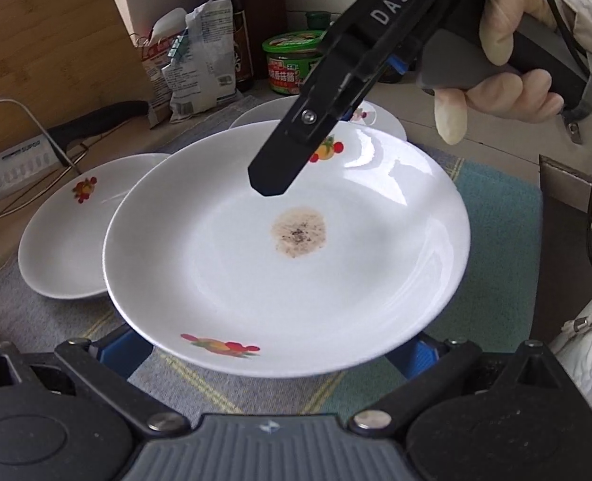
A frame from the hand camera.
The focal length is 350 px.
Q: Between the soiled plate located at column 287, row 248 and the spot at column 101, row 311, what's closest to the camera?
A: Going with the soiled plate located at column 287, row 248.
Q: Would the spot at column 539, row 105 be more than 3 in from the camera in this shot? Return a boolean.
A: true
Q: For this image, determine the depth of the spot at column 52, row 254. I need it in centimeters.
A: Roughly 25.1 cm.
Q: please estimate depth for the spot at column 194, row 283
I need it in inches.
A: Its depth is about 6.1 in.
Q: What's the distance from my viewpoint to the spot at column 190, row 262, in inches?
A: It's roughly 6.5 in from the lens.
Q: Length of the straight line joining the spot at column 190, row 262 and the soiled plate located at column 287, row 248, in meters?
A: Roughly 0.048 m.
